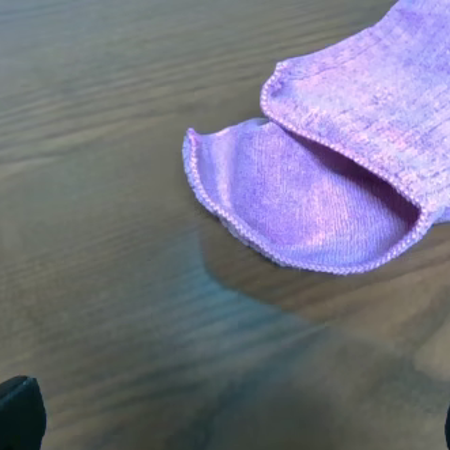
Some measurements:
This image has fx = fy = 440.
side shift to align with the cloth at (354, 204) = 0.063 metres right.
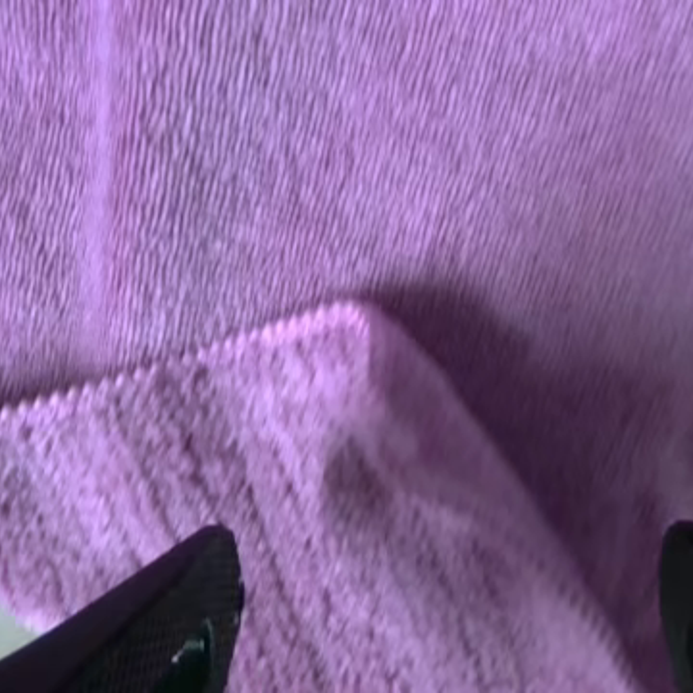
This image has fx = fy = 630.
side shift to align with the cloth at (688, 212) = 0.040 metres right.
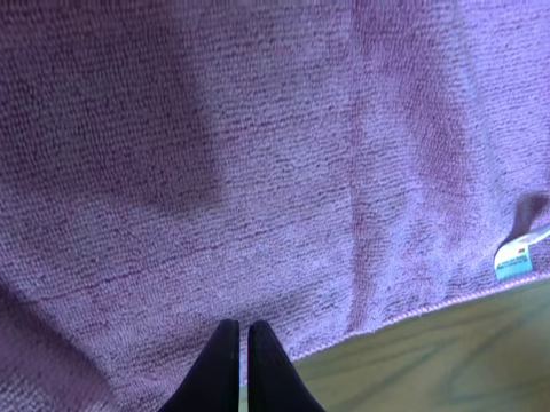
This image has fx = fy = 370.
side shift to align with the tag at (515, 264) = 0.139 metres right.
